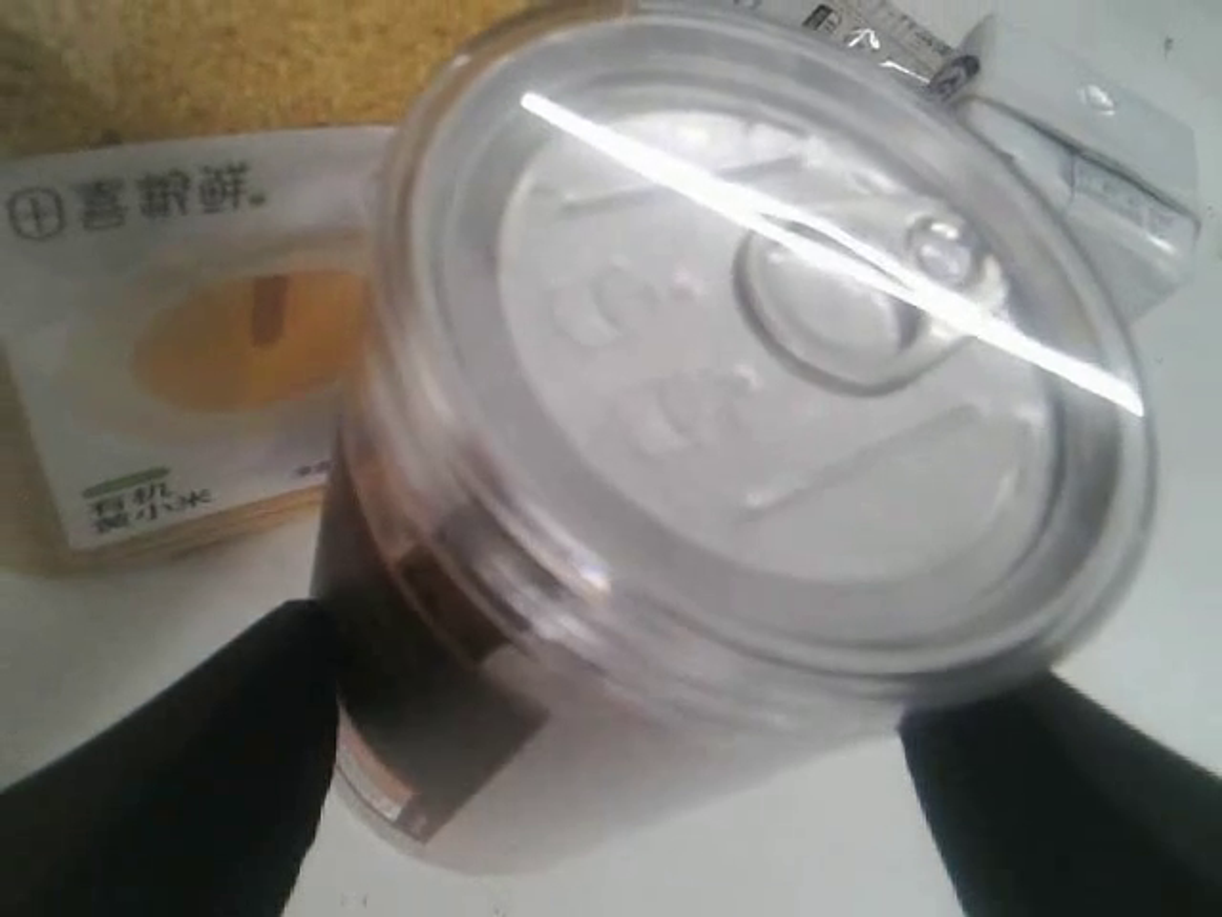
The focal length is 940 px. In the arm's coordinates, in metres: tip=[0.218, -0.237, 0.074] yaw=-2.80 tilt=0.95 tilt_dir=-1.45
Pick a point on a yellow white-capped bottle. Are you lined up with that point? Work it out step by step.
Yellow white-capped bottle: pixel (174, 383)
Going straight down, the gripper lands at: (507, 772)
Error right in the picture: about -0.062 m
Error up in the picture: about 0.038 m
Picture right, in the arm's axes = (cos(yaw), sin(yaw)) = (cos(-2.80), sin(-2.80)) = (-0.942, -0.335)
Picture up, in the arm's axes = (-sin(yaw), cos(yaw)) = (0.335, -0.942)
Move = error right * picture right + error up * picture up = -0.062 * (-0.942, -0.335) + 0.038 * (0.335, -0.942) = (0.071, -0.015) m
Target = tip + move = (0.218, -0.237) + (0.071, -0.015) = (0.289, -0.252) m
Distance to move = sqrt(0.071^2 + (-0.015)^2) = 0.073 m
Lined up (within 0.02 m)? 0.073 >= 0.02, so no
